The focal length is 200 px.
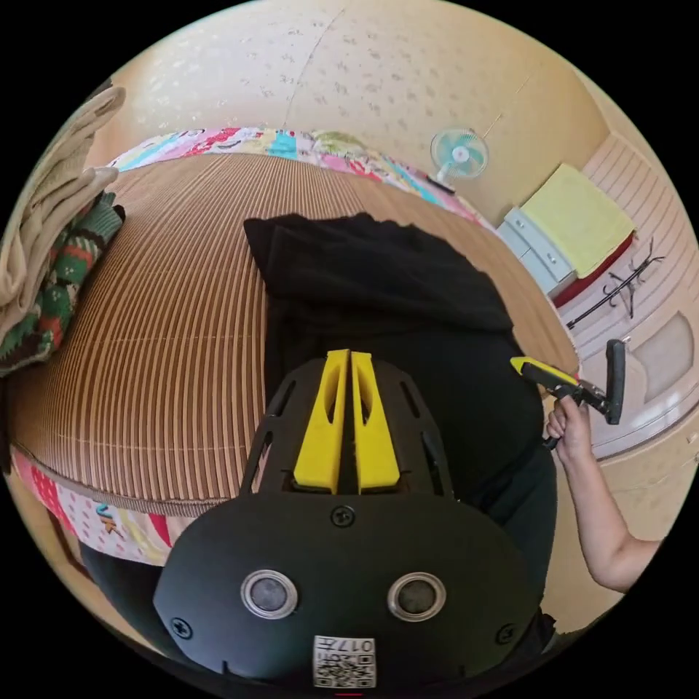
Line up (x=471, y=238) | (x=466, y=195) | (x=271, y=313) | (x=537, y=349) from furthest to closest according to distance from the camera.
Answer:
(x=466, y=195)
(x=471, y=238)
(x=537, y=349)
(x=271, y=313)

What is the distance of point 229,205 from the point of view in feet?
0.968

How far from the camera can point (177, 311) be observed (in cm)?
18.0

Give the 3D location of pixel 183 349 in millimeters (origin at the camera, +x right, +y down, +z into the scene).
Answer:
(-172, -7, 167)

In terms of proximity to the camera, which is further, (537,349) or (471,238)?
(471,238)

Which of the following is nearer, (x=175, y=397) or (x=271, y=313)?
(x=175, y=397)

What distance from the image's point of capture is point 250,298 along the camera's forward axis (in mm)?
225

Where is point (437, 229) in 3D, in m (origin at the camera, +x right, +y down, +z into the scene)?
(0.293, -0.435, 0.593)

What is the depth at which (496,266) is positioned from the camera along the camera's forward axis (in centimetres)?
65.5

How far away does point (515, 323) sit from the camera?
0.481 m

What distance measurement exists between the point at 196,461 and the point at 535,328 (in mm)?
884

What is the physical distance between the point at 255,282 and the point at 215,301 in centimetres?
5.8

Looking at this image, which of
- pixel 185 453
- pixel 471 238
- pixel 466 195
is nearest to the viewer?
pixel 185 453

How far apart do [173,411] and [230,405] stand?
0.057 metres

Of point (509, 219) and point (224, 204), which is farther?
point (509, 219)

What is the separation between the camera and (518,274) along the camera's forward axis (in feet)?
2.419

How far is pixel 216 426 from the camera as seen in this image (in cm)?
15.2

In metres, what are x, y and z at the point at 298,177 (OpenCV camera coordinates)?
(-0.163, -0.531, 0.459)

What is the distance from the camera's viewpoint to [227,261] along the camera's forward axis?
23.7cm

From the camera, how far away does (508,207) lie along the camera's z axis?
5.331ft

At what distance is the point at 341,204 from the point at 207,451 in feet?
1.843

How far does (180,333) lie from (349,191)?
1.972ft

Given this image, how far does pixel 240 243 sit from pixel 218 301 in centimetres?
12.2
